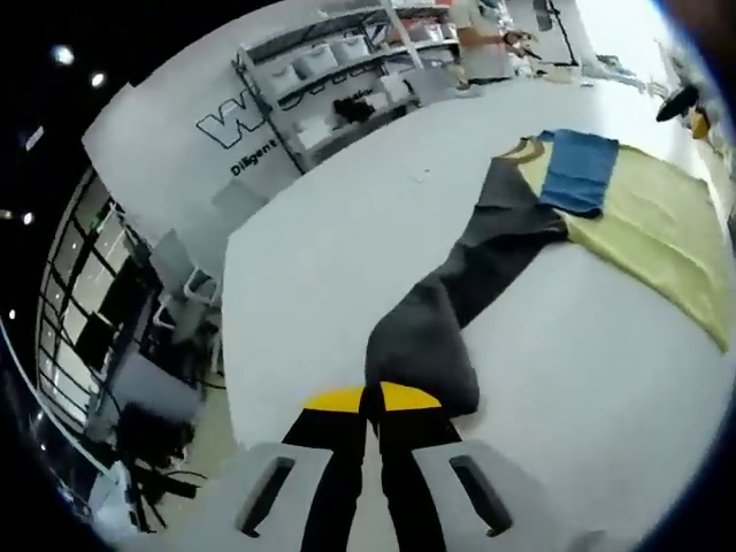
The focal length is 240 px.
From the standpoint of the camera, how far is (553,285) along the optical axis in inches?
6.96

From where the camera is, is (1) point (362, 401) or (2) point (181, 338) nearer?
(1) point (362, 401)

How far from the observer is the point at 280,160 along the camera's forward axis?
2.142 metres

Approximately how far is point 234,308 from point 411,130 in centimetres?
72.9

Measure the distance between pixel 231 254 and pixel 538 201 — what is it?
2.455 feet

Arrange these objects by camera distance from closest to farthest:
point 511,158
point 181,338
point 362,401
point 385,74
point 362,401 < point 511,158 < point 181,338 < point 385,74

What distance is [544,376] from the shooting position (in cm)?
13.6

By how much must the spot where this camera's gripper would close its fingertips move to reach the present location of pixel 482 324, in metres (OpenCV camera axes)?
(0.095, -0.009, 0.066)

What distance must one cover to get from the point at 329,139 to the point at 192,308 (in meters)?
1.684

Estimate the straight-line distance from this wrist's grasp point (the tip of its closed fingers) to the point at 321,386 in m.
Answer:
0.123

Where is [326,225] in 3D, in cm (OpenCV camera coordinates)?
(-9.0, -9.4, 44.9)

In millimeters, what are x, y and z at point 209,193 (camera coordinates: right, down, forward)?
(-1560, -782, 1855)

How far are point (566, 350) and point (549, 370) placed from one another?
0.073 ft

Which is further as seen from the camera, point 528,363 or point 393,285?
point 393,285

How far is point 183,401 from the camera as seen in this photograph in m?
1.213

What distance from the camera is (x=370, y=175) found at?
53.3 centimetres

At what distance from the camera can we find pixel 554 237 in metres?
0.201

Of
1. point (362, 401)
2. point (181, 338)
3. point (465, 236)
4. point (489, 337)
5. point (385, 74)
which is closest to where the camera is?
point (362, 401)

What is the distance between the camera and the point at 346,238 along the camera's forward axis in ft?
1.258

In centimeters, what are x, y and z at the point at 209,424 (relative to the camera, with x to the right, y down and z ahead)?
(-115.7, 105.4, 119.5)

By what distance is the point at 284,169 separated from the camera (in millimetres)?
2197

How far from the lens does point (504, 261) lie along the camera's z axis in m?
0.216

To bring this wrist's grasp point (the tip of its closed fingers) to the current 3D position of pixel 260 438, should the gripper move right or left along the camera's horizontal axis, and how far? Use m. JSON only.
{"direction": "left", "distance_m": 0.121}

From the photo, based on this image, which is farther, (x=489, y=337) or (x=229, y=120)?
(x=229, y=120)

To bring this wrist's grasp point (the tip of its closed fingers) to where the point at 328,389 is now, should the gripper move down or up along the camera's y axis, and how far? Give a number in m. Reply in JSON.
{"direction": "down", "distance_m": 0.059}

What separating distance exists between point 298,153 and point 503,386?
2551mm

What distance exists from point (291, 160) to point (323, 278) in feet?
7.633
